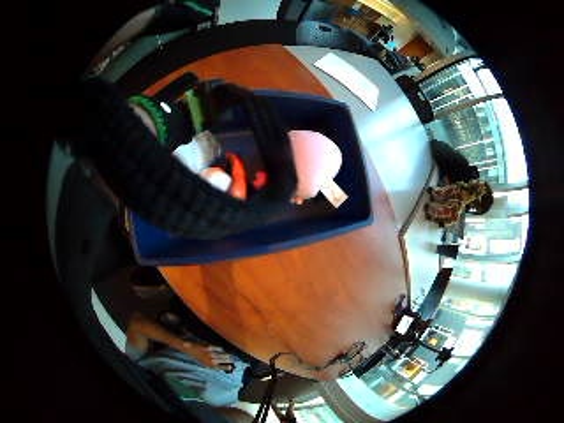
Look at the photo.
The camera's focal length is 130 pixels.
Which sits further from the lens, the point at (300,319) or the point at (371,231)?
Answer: point at (371,231)
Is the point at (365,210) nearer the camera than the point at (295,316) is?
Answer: yes
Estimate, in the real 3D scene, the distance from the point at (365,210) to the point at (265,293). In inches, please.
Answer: 10.6
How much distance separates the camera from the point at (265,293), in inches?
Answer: 10.0
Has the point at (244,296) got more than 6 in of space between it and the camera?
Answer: yes
